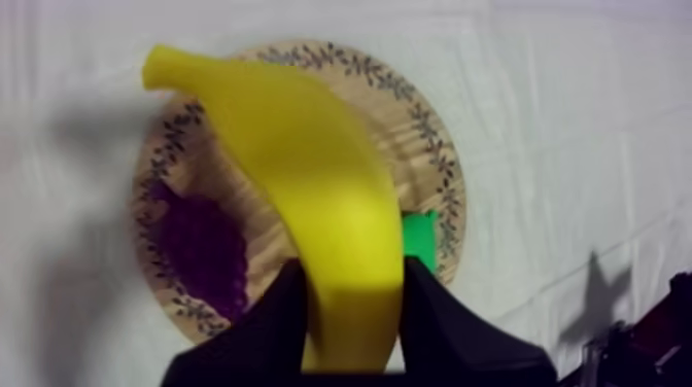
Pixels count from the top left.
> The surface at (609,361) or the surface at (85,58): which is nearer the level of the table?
It's the surface at (85,58).
